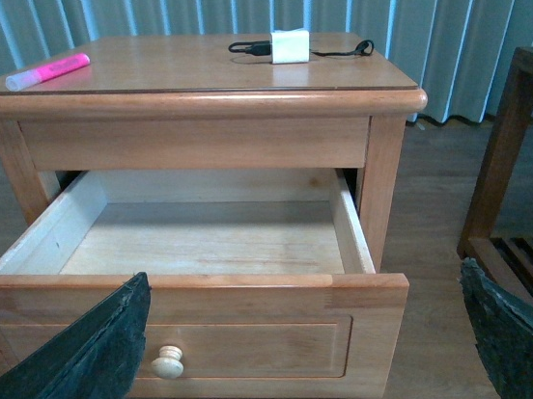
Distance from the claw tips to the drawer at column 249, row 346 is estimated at 228 mm.
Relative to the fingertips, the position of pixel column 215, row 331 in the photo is lower.
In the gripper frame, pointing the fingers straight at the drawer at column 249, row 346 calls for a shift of 24 mm left and 187 mm down.
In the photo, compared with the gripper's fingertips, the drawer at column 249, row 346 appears lower.
